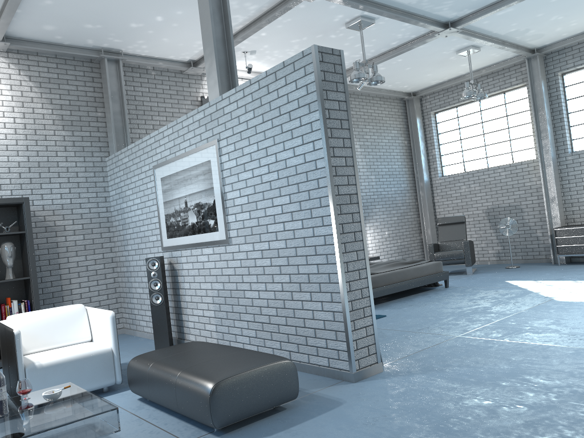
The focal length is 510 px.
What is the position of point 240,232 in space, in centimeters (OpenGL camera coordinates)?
(-48, -13, -468)

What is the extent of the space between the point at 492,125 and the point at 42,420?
1011 centimetres

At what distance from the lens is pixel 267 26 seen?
697 centimetres

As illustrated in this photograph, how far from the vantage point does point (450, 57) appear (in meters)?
9.28

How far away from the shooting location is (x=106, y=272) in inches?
279

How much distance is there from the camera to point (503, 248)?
34.1ft

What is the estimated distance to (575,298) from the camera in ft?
19.2

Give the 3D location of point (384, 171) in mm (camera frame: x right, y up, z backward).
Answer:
(2026, 1041, -11057)

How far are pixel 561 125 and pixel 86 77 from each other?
820cm

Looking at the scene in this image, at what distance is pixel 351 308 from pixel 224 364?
3.38ft

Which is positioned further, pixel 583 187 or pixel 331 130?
pixel 583 187

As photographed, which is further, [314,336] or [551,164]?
[551,164]

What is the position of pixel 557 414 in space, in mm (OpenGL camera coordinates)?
(1426, -1049, -2716)

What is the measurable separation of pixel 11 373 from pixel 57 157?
362cm

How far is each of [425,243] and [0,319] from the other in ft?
28.3

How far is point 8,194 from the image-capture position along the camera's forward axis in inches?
252

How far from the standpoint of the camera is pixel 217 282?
16.7 ft

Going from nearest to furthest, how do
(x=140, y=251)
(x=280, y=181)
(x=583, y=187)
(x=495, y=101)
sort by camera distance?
(x=280, y=181), (x=140, y=251), (x=583, y=187), (x=495, y=101)

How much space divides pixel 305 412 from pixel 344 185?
5.35 ft

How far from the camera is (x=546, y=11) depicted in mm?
7595

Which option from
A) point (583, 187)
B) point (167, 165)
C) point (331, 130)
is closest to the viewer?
point (331, 130)

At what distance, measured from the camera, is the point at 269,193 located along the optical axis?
4299mm

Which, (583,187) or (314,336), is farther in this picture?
(583,187)
